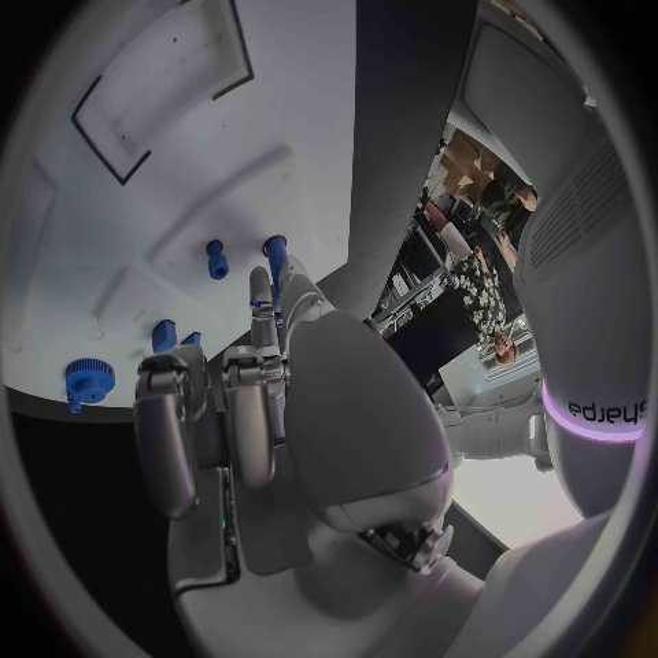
Q1. is pixel column 292, row 159 behind pixel column 476, row 437 depth-wise
A1. No.

Q2. Which of these two is further from the camera: pixel column 235, row 281, pixel column 350, row 220?
A2. pixel column 350, row 220

Q3. Give me the depth of pixel column 246, row 284. [cm]
A3. 16.8

